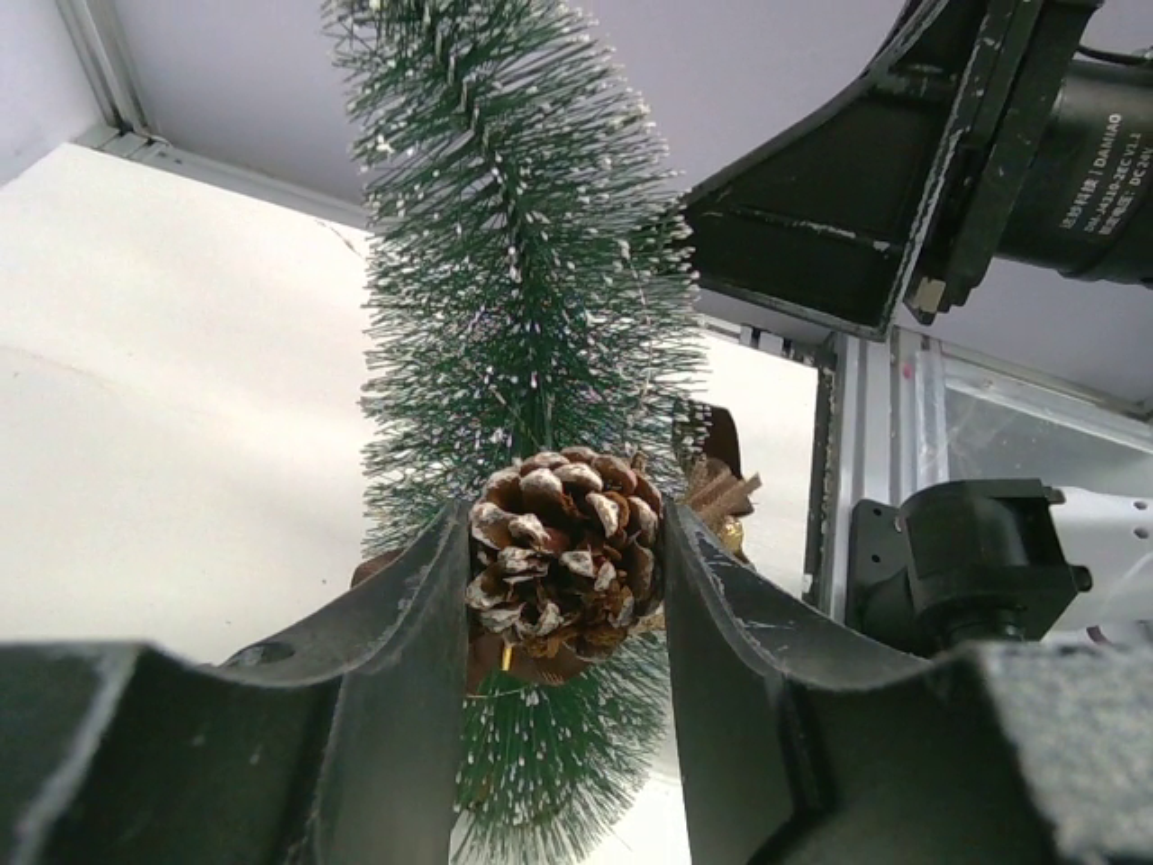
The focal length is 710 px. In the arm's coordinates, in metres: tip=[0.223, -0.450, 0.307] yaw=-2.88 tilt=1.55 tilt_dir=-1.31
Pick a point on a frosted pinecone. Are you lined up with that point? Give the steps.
Frosted pinecone: at (562, 559)
Going straight down, the gripper lands at: (573, 521)
Gap right in the image ≈ -0.003 m
Gap up in the image ≈ -0.017 m
Image right, in the arm's axes = (cos(yaw), sin(yaw)) = (cos(-2.88), sin(-2.88)) = (-0.966, -0.259)
Image up, in the arm's axes = (-sin(yaw), cos(yaw)) = (0.259, -0.966)
Move = gap right × image right + gap up × image up = -0.003 × (-0.966, -0.259) + (-0.017) × (0.259, -0.966) = (-0.002, 0.017) m
New position = tip + move = (0.223, -0.450) + (-0.002, 0.017) = (0.221, -0.433) m
Distance to move = √((-0.002)² + 0.017²) = 0.017 m
Lined up (within 0.02 m)? 0.017 < 0.02, so yes
